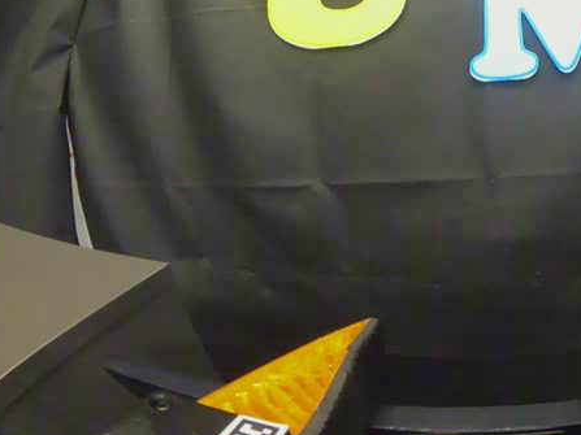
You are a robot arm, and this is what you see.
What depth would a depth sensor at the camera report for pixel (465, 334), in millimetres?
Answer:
727
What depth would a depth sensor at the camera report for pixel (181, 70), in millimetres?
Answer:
825
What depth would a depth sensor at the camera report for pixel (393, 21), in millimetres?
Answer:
659
